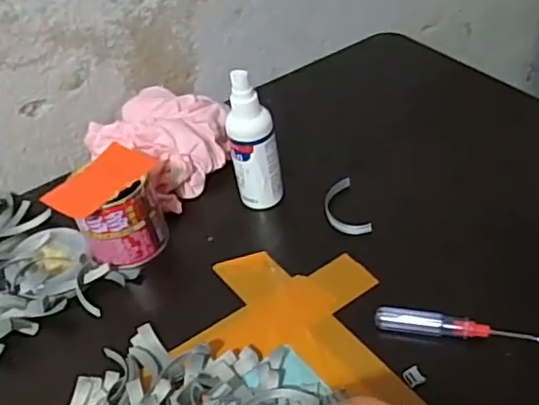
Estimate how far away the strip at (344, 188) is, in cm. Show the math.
Edges: (339, 180), (365, 235)
Physical span ≈ 5.5 cm
Span in pixels = √((365 - 339)² + (235 - 180)²) = 61 px
Focal length ≈ 600 px
Distance = focal length · physical span / span in pixels = 600 · 5.5 / 61 = 54.1 cm
